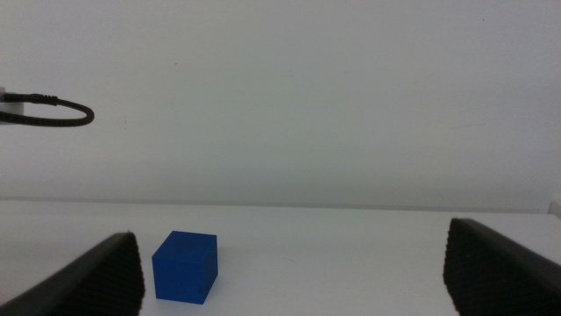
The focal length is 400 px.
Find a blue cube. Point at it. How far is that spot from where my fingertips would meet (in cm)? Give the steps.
Where the fingertips would meet: pixel (299, 267), depth ≈ 11.9 cm
Blue cube: pixel (186, 255), depth ≈ 40.6 cm
Forward = object depth - fingertip depth = 40.6 - 11.9 = 28.7 cm
Right of the fingertips ≈ -9.8 cm
Down from the fingertips ≈ 6.6 cm
Total distance = √(forward² + right² + down²) = √(28.7² + (-9.8)² + 6.6²) = 31.0 cm
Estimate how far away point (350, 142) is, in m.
0.617
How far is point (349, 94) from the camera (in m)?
0.588
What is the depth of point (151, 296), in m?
0.412
